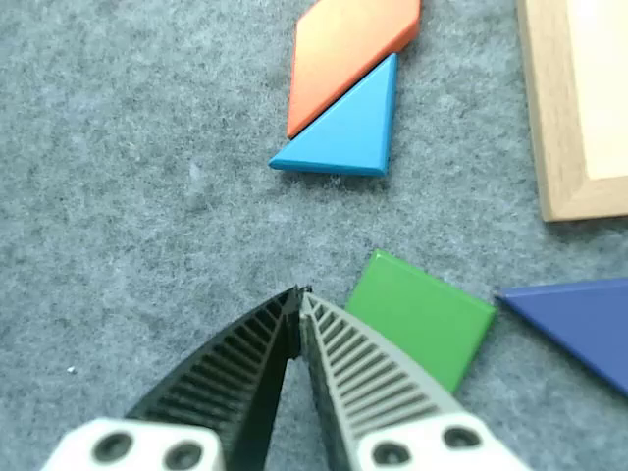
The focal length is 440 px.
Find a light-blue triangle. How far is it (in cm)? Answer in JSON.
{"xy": [347, 139], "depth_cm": 12.5}
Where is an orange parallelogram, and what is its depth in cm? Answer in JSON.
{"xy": [345, 36], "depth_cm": 12.6}
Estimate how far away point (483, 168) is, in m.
0.126
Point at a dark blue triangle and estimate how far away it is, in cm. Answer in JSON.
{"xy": [583, 316], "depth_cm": 11.2}
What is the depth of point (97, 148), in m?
0.148
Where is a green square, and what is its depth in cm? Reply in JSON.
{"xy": [439, 324], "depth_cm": 11.8}
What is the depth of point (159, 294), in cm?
14.1
